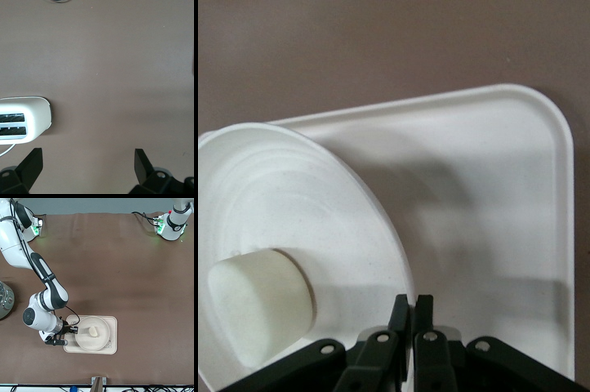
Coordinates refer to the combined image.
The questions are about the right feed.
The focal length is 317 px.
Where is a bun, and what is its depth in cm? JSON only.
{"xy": [262, 301], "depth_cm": 17.2}
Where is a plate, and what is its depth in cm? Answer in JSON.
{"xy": [294, 203], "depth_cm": 19.1}
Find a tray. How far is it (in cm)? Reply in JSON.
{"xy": [498, 203], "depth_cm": 17.2}
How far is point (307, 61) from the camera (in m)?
0.223
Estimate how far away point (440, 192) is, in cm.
18.6
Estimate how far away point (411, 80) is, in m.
0.190
